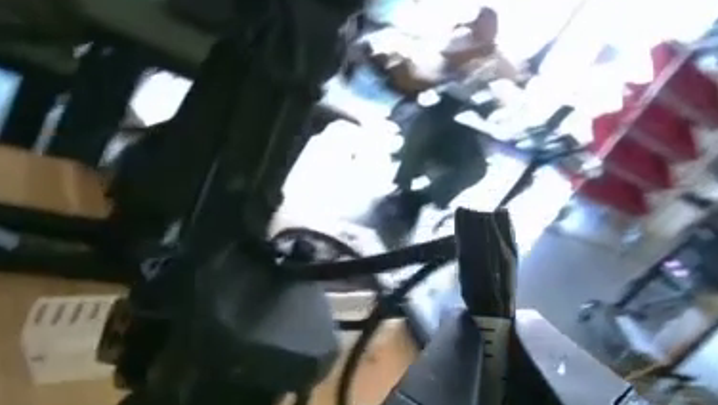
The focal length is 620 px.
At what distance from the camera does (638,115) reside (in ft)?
11.415

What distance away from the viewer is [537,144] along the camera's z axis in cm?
316.2

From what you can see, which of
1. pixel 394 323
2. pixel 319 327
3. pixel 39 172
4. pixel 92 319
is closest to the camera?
pixel 319 327

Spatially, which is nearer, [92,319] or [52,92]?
[92,319]

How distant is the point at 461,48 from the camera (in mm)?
3109

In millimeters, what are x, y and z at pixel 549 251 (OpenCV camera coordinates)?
(1226, 313, 3844)

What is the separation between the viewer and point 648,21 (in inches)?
141.60

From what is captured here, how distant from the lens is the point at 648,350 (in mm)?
3281

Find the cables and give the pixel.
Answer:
[485, 360]

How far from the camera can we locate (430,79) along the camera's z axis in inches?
102.48

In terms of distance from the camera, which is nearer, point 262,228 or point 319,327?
point 319,327

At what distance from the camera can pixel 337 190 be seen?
126.92 inches

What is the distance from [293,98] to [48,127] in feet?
2.304

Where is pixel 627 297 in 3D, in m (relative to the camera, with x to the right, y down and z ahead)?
(1.645, 0.578, 3.577)

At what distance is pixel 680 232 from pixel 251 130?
3.559m

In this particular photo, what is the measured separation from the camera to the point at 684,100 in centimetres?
349.8

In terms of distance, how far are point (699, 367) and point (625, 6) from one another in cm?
216.6

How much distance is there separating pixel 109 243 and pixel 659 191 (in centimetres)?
364.2
